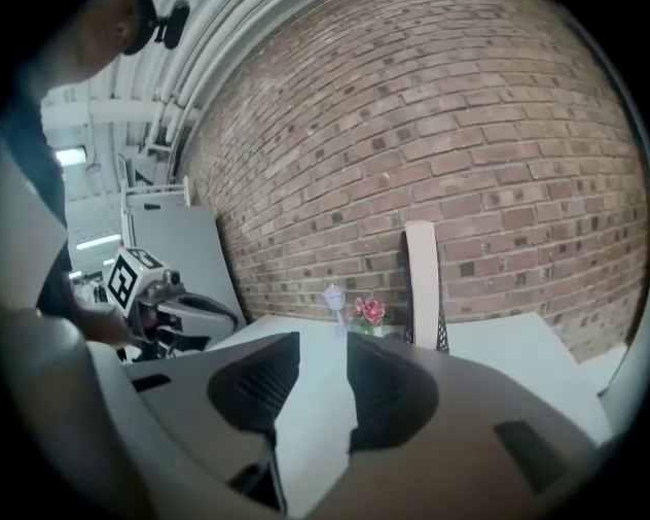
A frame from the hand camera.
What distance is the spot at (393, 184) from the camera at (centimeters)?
It's 40.1 cm away.
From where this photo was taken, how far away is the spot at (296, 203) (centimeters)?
The camera is 58.8 cm from the spot at (296, 203).
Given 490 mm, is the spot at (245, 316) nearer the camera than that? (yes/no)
No
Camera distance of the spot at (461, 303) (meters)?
Somewhere near 0.372 m.
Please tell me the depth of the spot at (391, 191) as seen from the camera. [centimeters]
Around 41.2 cm.
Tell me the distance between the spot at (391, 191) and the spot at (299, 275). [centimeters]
48.3 cm
